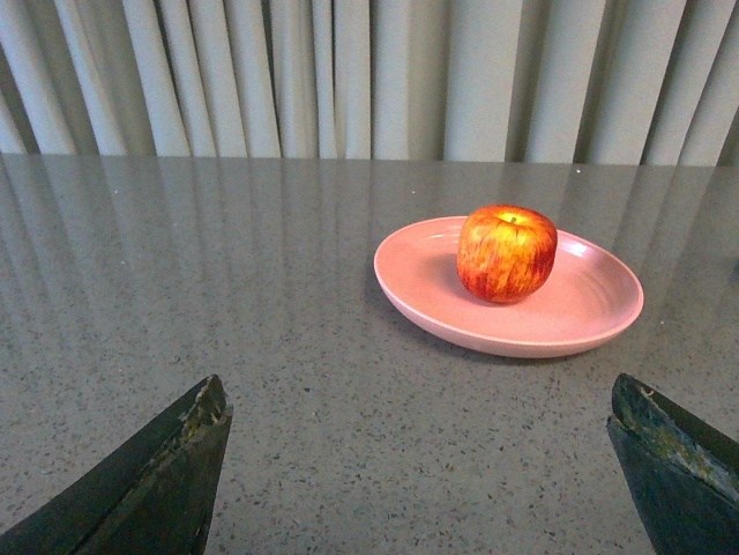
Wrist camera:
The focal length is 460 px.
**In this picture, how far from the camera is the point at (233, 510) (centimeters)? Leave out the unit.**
20.0

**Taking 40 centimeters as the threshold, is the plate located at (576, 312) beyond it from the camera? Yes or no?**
no

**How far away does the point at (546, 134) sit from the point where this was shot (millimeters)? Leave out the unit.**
697

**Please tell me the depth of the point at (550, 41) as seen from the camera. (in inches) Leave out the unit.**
25.0

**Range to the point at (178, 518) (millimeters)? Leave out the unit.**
79

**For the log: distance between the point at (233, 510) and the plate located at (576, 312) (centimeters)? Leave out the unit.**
26.4

